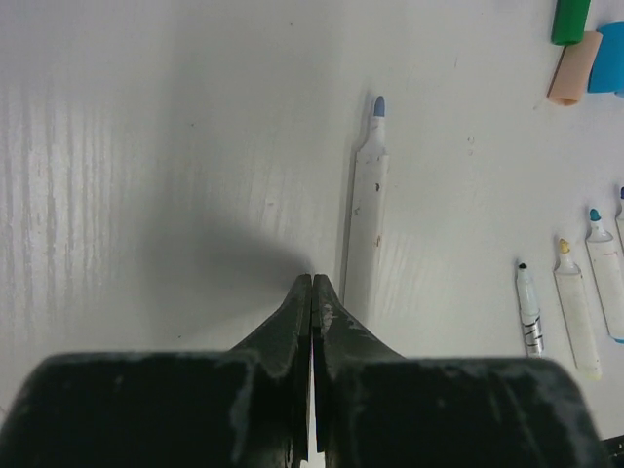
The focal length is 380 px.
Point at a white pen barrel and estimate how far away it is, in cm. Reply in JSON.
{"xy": [570, 288], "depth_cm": 21.1}
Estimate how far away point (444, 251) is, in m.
0.175
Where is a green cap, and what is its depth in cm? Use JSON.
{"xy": [570, 15], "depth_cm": 16.2}
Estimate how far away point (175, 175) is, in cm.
12.2
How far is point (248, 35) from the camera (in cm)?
12.0
